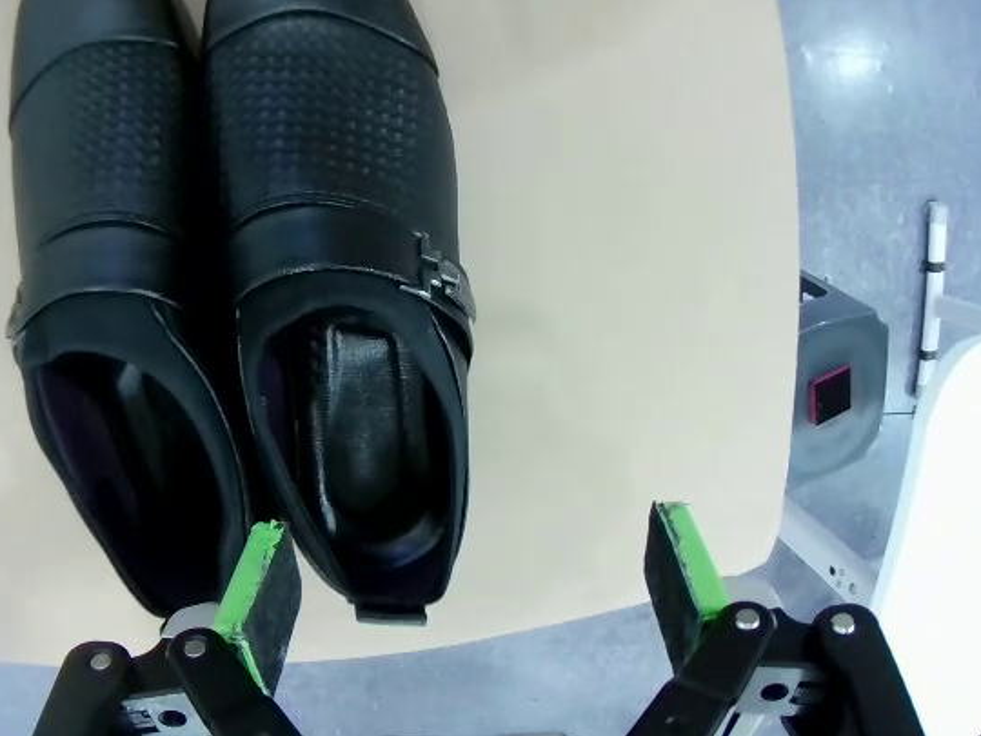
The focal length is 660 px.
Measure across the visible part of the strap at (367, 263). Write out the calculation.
Actual span ≈ 7.2 cm
Edges: (230, 249), (463, 273)
Span in the image = √((463 - 230)² + (273 - 249)²) = 234 px
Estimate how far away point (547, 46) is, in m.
0.258
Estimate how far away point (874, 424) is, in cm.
87.6
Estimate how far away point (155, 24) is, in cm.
20.6
